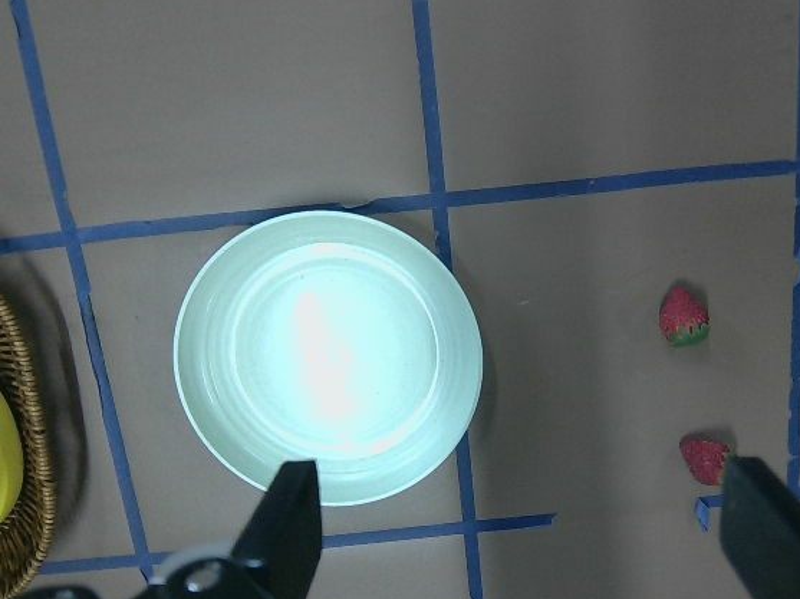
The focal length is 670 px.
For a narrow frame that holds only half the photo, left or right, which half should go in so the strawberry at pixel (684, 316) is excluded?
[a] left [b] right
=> a
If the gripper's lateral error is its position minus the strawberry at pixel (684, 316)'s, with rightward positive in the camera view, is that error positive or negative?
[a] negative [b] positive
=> a
